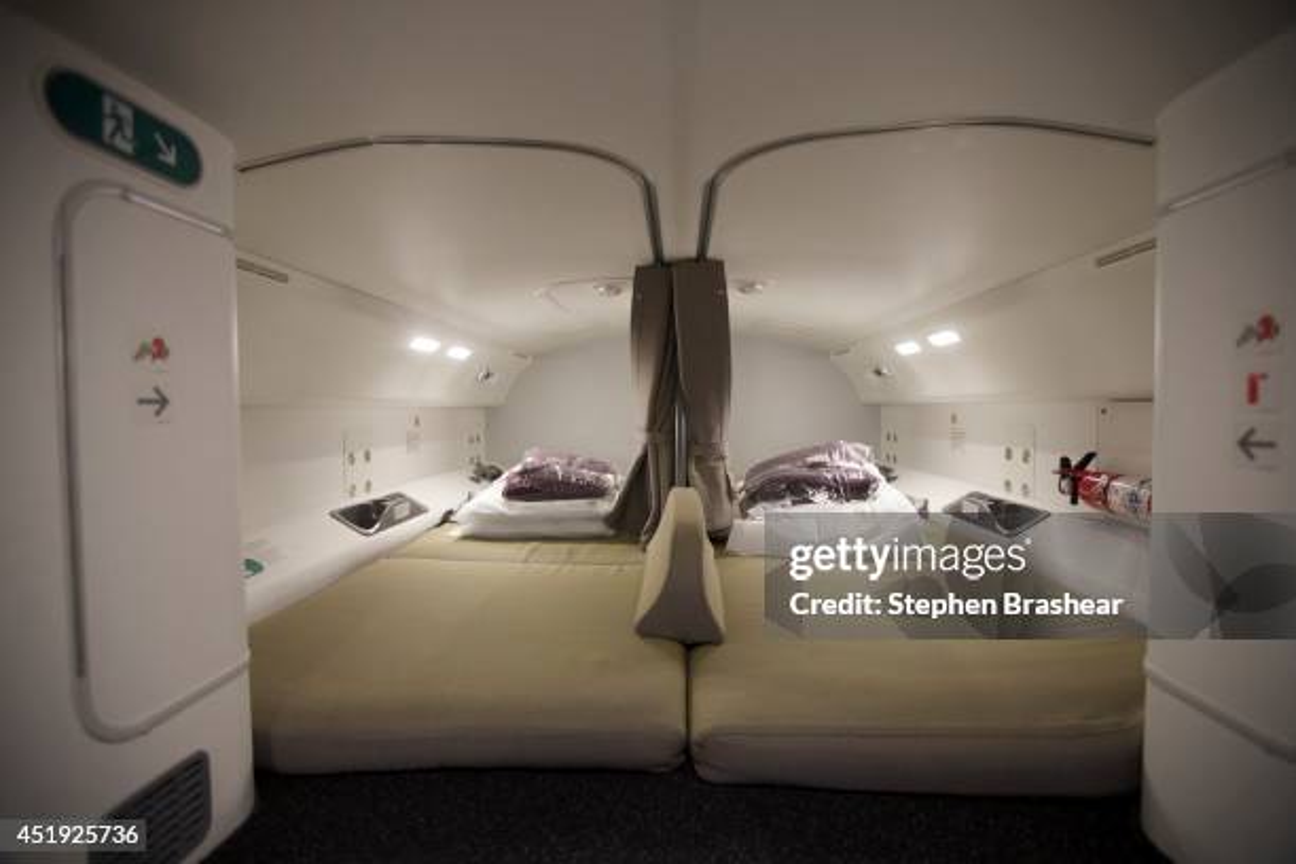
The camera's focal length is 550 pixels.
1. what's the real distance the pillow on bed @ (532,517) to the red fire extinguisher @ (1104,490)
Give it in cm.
I get 157.4 cm.
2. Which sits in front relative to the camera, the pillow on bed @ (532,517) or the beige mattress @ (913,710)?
The beige mattress is in front.
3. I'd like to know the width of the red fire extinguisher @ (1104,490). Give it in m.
Something like 0.095 m.
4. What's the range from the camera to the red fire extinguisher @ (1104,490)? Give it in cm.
I'd say 134.9 cm.
